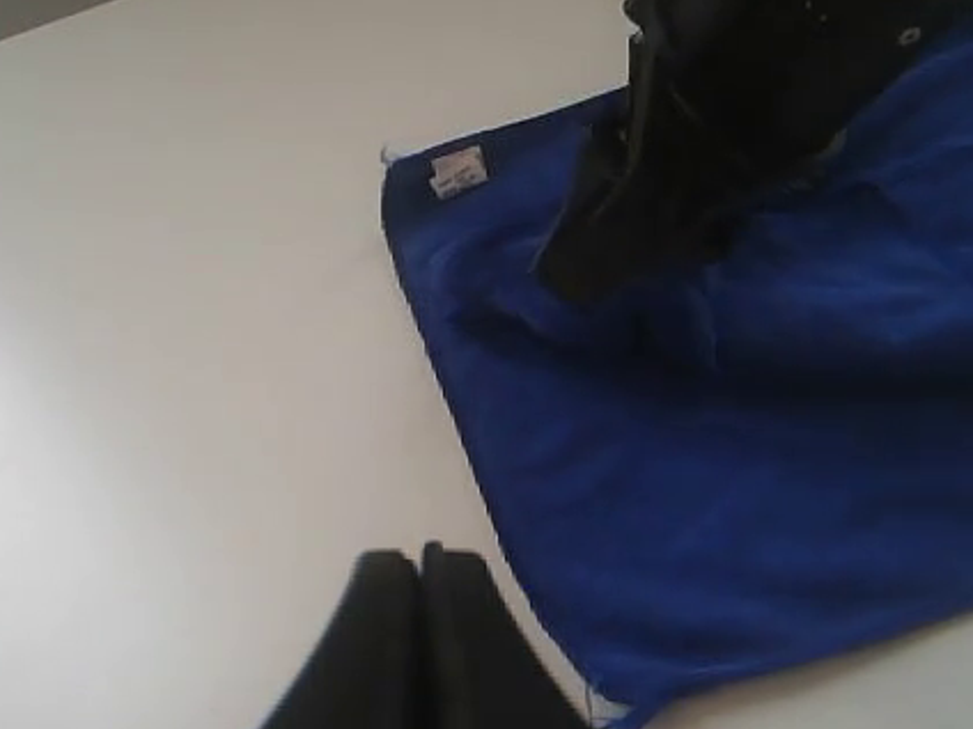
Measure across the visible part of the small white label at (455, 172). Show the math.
Physical size ≈ 2.7 cm
Opposite edges: (429, 182), (483, 162)
Size in the image = √((483 − 429)² + (182 − 162)²) = 58 px
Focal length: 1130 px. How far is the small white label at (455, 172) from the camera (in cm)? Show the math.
Depth = focal length × physical size / size in the image = 1130 × 2.7 / 58 = 52.6 cm
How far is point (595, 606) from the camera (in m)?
0.366
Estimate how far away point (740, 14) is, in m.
0.322
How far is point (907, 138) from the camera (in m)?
0.464
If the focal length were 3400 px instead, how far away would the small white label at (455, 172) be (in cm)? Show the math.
Depth = focal length × physical size / size in the image = 3400 × 2.7 / 58 = 158.3 cm
